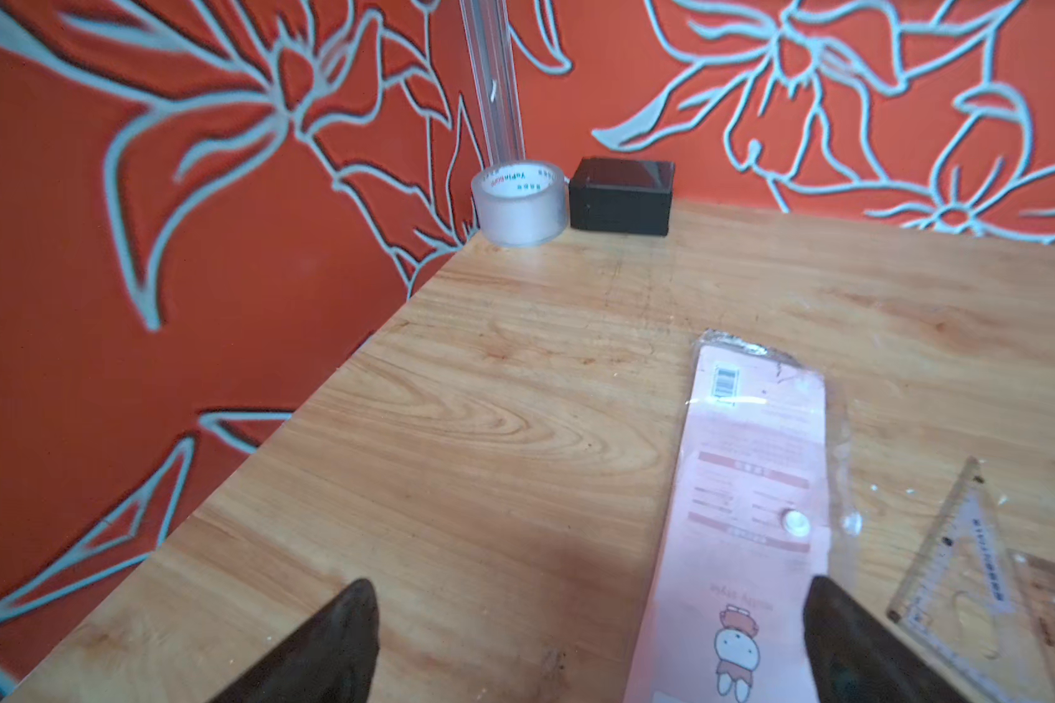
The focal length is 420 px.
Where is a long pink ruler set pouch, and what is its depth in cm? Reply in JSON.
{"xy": [747, 517], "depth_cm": 21.5}
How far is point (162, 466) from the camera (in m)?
0.25
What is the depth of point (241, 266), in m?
0.28
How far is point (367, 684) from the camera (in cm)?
9.3
